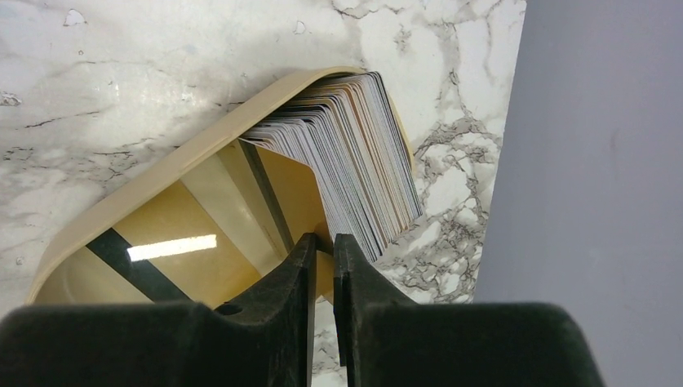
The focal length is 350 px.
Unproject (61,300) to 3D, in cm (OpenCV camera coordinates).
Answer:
(-12.3, 4.7, 15.5)

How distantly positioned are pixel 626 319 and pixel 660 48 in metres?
0.218

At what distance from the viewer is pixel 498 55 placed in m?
0.301

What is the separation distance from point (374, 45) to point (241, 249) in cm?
15.2

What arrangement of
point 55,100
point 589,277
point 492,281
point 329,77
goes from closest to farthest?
point 55,100 < point 329,77 < point 589,277 < point 492,281

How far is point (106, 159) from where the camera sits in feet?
0.519

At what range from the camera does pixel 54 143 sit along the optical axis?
0.146 metres

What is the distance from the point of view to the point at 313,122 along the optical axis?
0.149m

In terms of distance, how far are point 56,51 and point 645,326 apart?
422 millimetres

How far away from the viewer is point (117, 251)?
0.166 meters

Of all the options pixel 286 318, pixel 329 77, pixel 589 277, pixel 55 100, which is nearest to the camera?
pixel 286 318

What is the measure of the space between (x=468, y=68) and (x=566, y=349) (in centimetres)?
29.0

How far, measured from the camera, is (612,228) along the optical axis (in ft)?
0.970

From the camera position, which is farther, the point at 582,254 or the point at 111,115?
the point at 582,254

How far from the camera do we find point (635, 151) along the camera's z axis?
0.279 metres

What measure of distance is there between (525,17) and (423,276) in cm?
25.0

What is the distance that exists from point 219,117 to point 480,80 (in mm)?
220

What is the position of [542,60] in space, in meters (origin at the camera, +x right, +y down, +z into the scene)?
(0.187, -0.124, 0.325)

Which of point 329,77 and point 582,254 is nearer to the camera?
point 329,77

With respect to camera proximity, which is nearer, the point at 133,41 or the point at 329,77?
the point at 133,41

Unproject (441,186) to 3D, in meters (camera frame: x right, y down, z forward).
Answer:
(0.085, -0.006, 0.299)

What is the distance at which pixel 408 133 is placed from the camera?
26.2cm

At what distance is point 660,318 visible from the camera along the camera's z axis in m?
0.274
